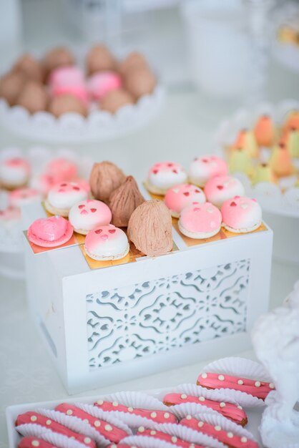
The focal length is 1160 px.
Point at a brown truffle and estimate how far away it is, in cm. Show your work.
Pixel: (151, 228)
Endpoints: (149, 200), (154, 255)
Size in the image = sqrt((154 - 149)**2 + (255 - 200)**2) = 55 px
True size ~ 5.2 cm
Depth = focal length * true size / size in the image = 1160 * 5.2 / 55 = 109.7 cm
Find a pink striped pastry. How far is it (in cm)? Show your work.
Pixel: (212, 404)
Endpoints: (165, 395), (246, 415)
Size in the image = sqrt((246 - 165)**2 + (415 - 395)**2) = 83 px
True size ~ 7.6 cm
Depth = focal length * true size / size in the image = 1160 * 7.6 / 83 = 106.2 cm
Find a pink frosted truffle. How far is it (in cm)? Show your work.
Pixel: (50, 232)
Endpoints: (27, 234), (72, 229)
Size in the image = sqrt((72 - 27)**2 + (234 - 229)**2) = 45 px
True size ~ 4.4 cm
Depth = focal length * true size / size in the image = 1160 * 4.4 / 45 = 113.4 cm
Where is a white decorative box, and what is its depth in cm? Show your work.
Pixel: (147, 305)
Endpoints: (36, 323), (267, 288)
Size in the image = sqrt((267 - 36)**2 + (323 - 288)**2) = 234 px
True size ~ 22.8 cm
Depth = focal length * true size / size in the image = 1160 * 22.8 / 234 = 113.0 cm
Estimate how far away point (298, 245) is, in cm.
128.4
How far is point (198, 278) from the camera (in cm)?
112.9
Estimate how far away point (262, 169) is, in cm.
129.4
